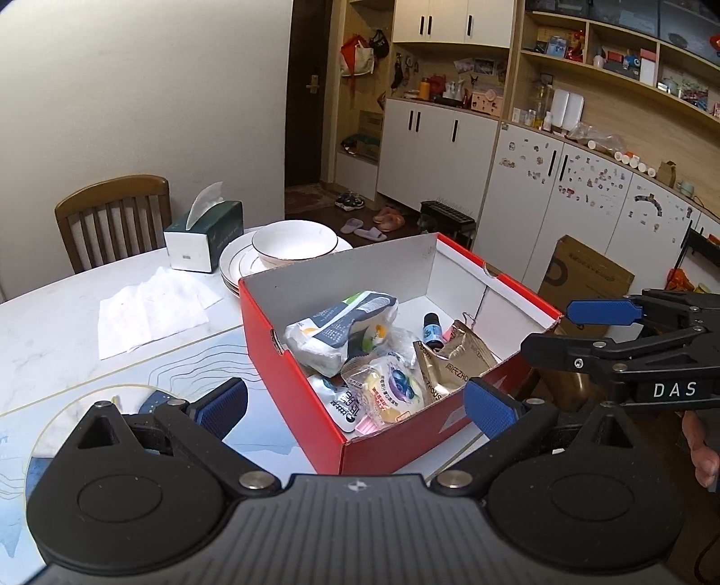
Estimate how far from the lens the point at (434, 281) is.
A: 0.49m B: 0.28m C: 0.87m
A
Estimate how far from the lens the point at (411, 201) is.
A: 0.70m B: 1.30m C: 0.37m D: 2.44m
D
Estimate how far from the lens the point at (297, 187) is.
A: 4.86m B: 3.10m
B
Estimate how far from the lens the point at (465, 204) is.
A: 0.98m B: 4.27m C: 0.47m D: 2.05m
D
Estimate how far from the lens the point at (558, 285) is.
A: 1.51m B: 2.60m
A
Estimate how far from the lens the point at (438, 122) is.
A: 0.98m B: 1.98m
B
